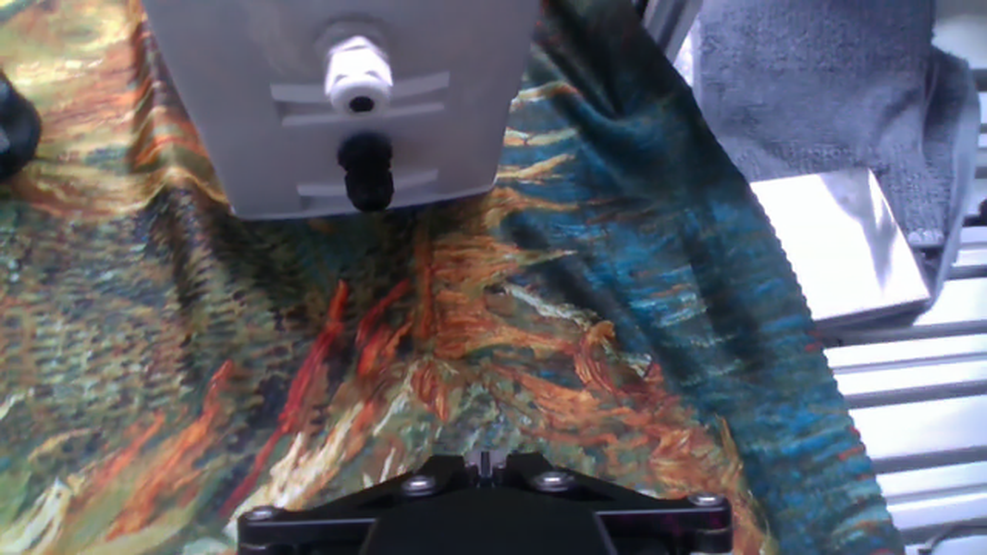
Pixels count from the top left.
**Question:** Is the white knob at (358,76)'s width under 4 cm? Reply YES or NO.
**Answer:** YES

